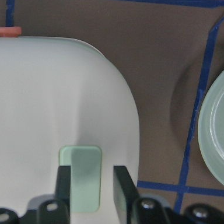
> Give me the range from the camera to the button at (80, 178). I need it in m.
Approx. 0.164 metres
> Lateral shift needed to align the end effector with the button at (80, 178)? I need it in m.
0.007 metres left
